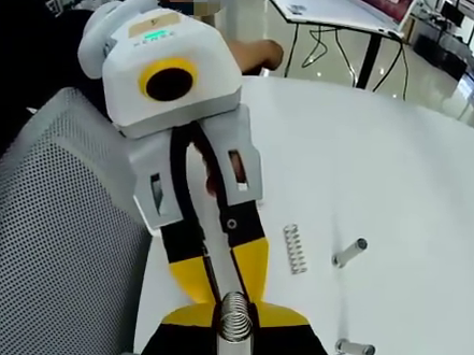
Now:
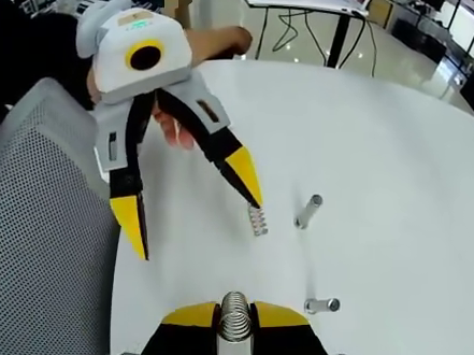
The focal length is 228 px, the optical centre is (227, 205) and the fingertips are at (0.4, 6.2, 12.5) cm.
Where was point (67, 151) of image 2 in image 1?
[90, 167]
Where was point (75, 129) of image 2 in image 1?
[101, 144]
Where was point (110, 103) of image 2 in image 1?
[134, 138]
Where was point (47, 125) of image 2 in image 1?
[69, 139]
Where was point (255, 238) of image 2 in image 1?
[292, 276]
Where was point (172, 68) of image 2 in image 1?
[207, 97]
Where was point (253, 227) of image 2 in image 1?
[291, 265]
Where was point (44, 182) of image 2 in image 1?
[65, 199]
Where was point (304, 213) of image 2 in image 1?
[344, 253]
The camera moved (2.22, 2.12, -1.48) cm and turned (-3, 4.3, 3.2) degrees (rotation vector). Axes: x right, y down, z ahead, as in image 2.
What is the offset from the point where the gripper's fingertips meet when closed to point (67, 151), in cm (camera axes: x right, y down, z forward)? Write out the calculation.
In image 1: (90, 167)
Lens distortion: too large to triangulate
Depth by eye ≈ 20.6 cm
Right of the camera ≈ -18.0 cm
Down from the camera ≈ -6.1 cm
From the fingertips = (right, down, depth) − fingertips = (-18.0, -6.1, 20.6) − (0.4, 6.2, 12.5) = (-18.4, -12.3, 8.1) cm
Is that point where the fingertips would close? no
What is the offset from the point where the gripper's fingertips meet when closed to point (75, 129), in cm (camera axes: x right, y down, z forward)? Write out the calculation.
In image 1: (101, 144)
Lens distortion: too large to triangulate
Depth by eye ≈ 21.2 cm
Right of the camera ≈ -17.6 cm
Down from the camera ≈ -8.8 cm
From the fingertips = (right, down, depth) − fingertips = (-17.6, -8.8, 21.2) − (0.4, 6.2, 12.5) = (-18.0, -15.0, 8.7) cm
Is that point where the fingertips would close? no
